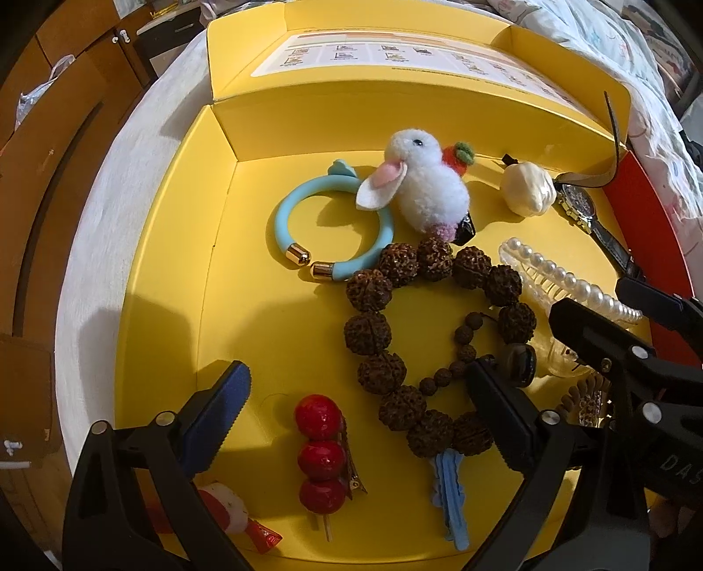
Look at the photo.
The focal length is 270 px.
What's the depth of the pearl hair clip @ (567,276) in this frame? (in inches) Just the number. 3.7
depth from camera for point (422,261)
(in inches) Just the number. 4.6
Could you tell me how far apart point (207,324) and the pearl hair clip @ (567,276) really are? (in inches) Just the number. 7.0
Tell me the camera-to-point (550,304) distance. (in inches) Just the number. 4.1
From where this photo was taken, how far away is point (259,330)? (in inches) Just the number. 4.8
